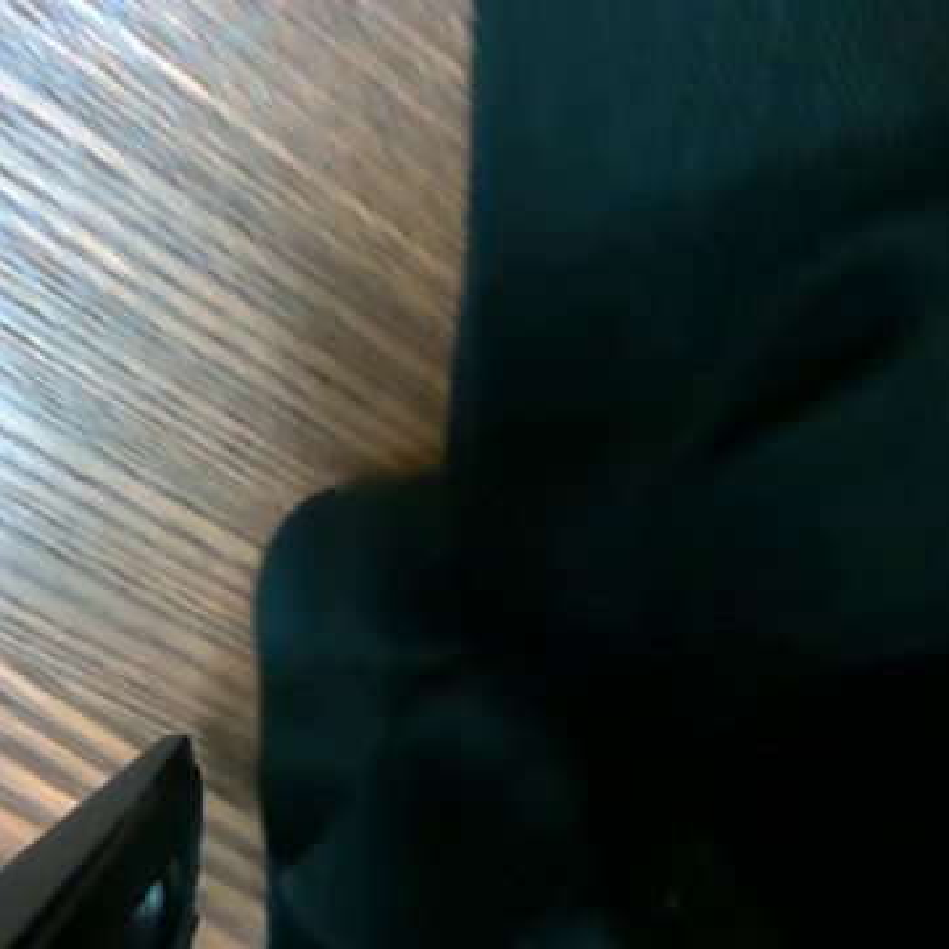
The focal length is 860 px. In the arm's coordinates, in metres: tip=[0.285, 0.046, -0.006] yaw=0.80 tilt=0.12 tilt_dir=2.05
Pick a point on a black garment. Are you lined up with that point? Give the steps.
Black garment: at (768, 668)
Where the gripper would land: (412, 779)
Gap right in the image ~ 0.040 m
Gap up in the image ~ 0.011 m
Image right, in the arm's axes = (cos(yaw), sin(yaw)) = (cos(0.80), sin(0.80)) = (0.697, 0.717)
Image up, in the arm's axes = (-sin(yaw), cos(yaw)) = (-0.717, 0.697)
Move = gap right * image right + gap up * image up = 0.040 * (0.697, 0.717) + 0.011 * (-0.717, 0.697) = (0.020, 0.036) m
Goal = tip + move = (0.285, 0.046) + (0.020, 0.036) = (0.305, 0.082) m
Distance to move = sqrt(0.020**2 + 0.036**2) = 0.041 m
Lined up (within 0.02 m)? 0.041 >= 0.02, so no
